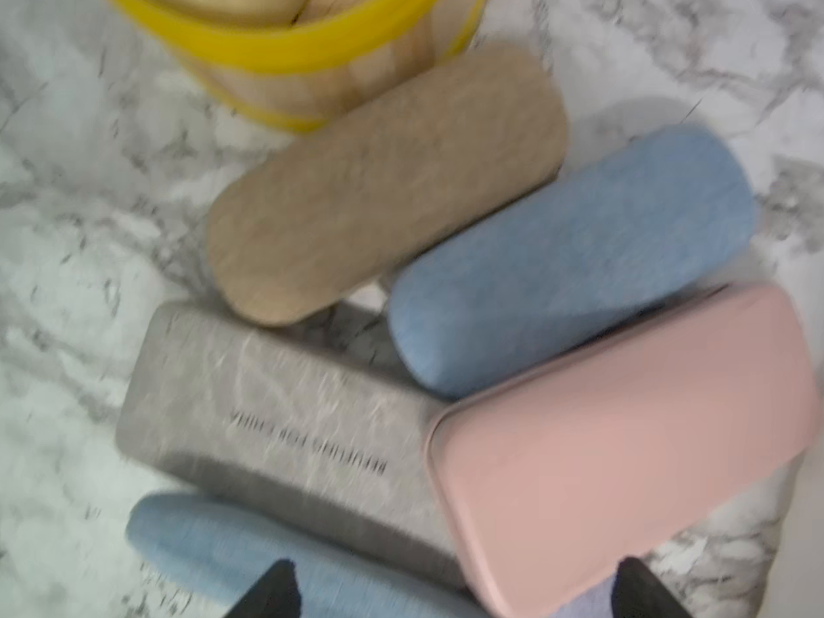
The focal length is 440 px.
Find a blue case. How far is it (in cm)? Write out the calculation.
Position in the image: (602, 243)
Edges: (399, 352), (741, 169)
Size in the image = √((741 − 399)² + (352 − 169)²) = 388 px
Real size ≈ 15.2 cm
Depth = focal length × real size ÷ size in the image = 440 × 15.2 ÷ 388 = 17.2 cm
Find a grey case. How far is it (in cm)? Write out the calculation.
Position in the image: (282, 429)
Edges: (280, 519), (343, 361)
Size in the image = √((343 − 280)² + (519 − 361)²) = 170 px
Real size ≈ 6.5 cm
Depth = focal length × real size ÷ size in the image = 440 × 6.5 ÷ 170 = 16.8 cm
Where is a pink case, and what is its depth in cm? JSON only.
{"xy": [593, 453], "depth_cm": 15.2}
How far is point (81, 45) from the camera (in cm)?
20.6
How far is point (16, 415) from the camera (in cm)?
21.2
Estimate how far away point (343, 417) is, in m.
0.18
